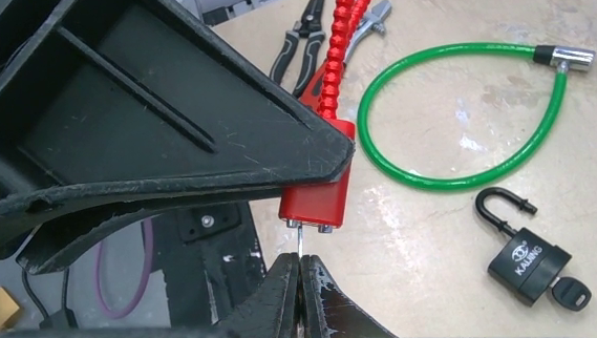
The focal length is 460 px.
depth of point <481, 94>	50.9 centimetres
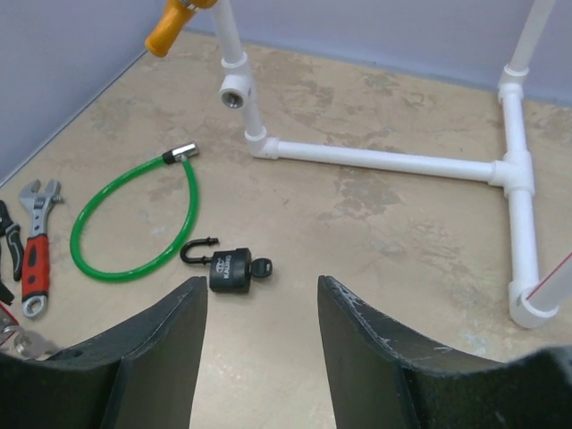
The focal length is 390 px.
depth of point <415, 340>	8.8 centimetres
